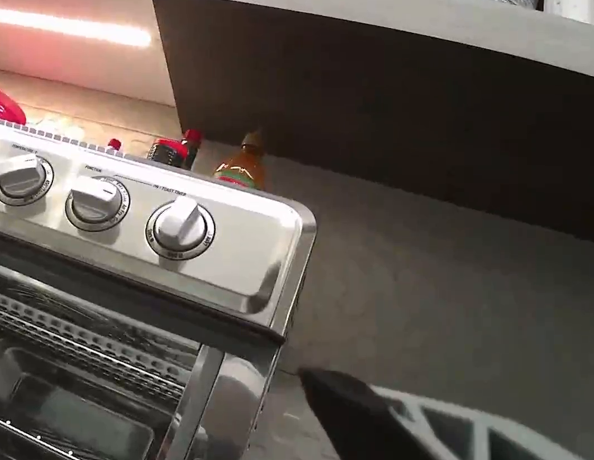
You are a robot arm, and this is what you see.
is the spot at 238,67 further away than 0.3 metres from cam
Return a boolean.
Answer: True
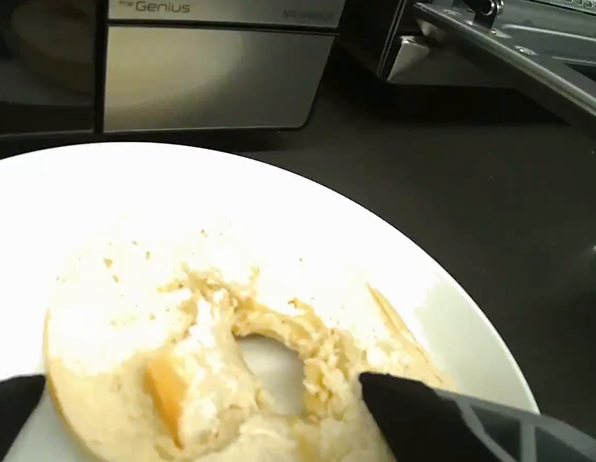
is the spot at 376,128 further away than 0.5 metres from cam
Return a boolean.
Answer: False
